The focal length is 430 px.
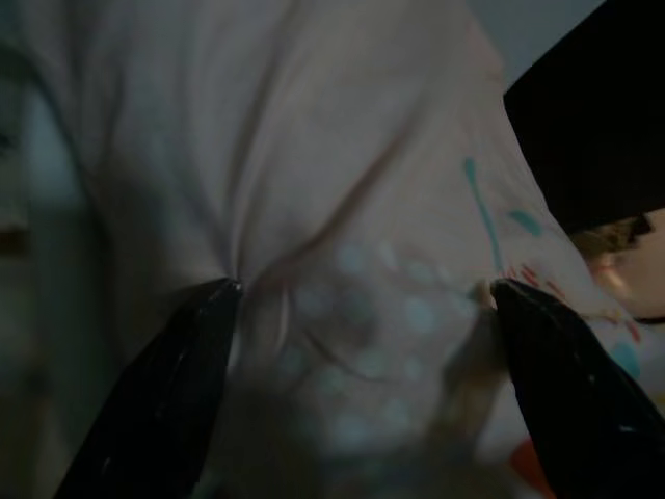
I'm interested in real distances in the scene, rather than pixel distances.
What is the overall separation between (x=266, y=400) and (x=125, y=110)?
0.287ft

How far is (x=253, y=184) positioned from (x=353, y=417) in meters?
0.06

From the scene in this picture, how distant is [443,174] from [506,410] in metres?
0.07

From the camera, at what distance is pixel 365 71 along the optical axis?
0.414 feet

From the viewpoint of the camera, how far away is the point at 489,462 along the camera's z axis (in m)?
0.10

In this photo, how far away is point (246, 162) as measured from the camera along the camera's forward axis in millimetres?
108

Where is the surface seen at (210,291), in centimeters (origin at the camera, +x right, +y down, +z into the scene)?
(-2.7, 0.9, 9.2)

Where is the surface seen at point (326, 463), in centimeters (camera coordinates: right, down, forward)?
(-0.2, 4.9, 9.6)

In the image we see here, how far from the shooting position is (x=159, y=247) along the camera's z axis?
108mm

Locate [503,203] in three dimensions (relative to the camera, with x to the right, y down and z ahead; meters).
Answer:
(0.064, -0.017, 0.162)

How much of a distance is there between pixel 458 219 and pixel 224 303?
0.07 metres

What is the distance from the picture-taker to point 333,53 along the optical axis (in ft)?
0.40

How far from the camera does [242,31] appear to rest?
4.69 inches

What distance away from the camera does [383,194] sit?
0.11 metres

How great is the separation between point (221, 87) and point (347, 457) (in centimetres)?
9.8

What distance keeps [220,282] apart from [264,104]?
48 mm

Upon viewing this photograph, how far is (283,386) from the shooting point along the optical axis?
10.4 centimetres

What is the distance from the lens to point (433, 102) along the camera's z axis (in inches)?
5.45
